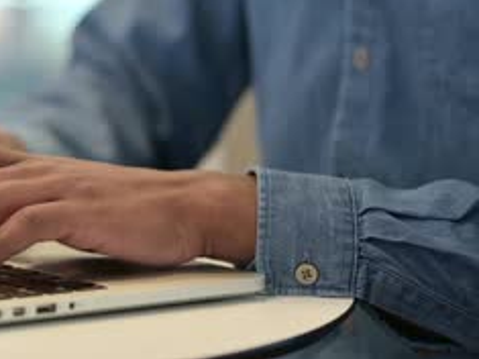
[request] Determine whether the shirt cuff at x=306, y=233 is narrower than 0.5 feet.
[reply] Yes
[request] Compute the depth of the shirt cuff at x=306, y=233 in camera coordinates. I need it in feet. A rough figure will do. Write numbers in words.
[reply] Six feet
